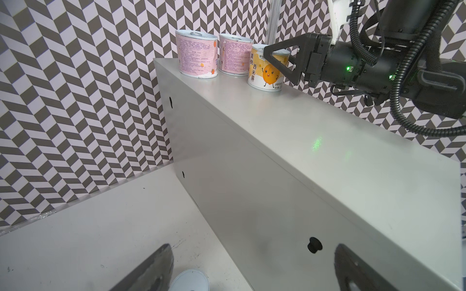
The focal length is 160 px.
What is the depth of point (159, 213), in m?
0.47
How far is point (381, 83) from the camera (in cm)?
22.5
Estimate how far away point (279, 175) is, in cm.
18.0
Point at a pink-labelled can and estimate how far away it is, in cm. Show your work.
Location: (196, 44)
Opposite edges: (177, 53), (217, 54)
Size in pixels = sqrt((217 - 177)^2 + (54 - 53)^2) = 40 px
Actual size ≈ 7.3 cm
Distance from the camera = focal length * actual size / size in pixels = 160 * 7.3 / 40 = 29.2 cm
